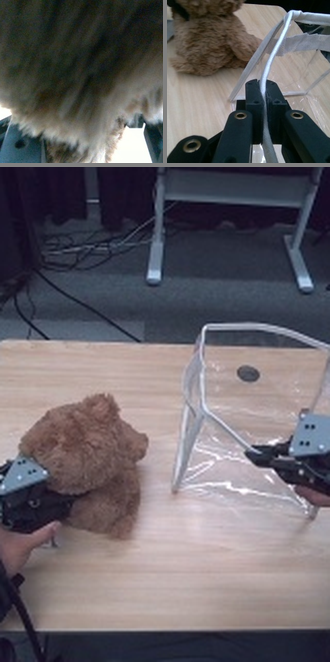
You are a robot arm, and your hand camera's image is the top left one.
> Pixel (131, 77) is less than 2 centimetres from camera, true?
Nope
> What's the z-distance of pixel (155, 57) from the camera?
4.9 centimetres
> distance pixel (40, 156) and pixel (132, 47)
4.9 centimetres
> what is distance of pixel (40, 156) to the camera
5.2 centimetres
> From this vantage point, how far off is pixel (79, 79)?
5.3 centimetres
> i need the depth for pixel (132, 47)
4.9 centimetres
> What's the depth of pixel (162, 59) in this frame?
4.9 centimetres
